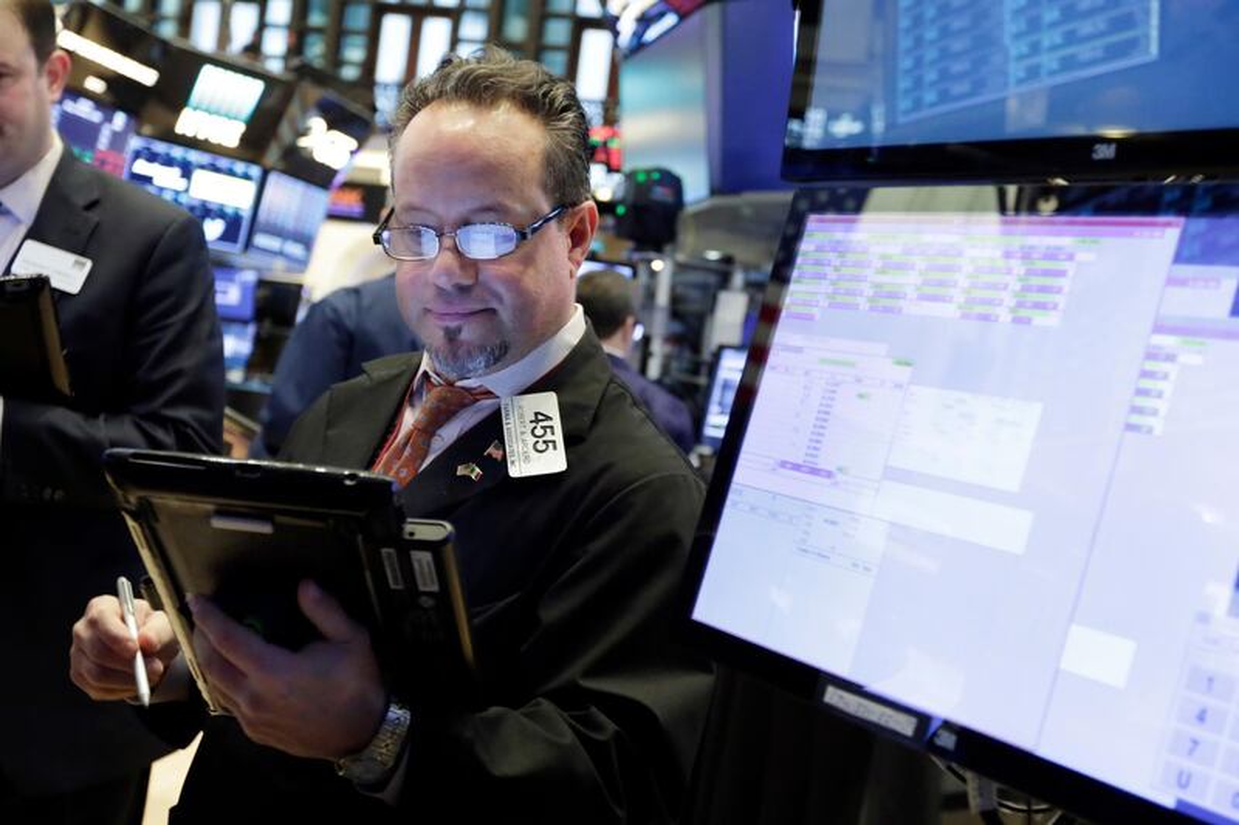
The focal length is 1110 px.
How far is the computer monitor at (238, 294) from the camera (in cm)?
578.5
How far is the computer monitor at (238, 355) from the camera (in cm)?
587.5
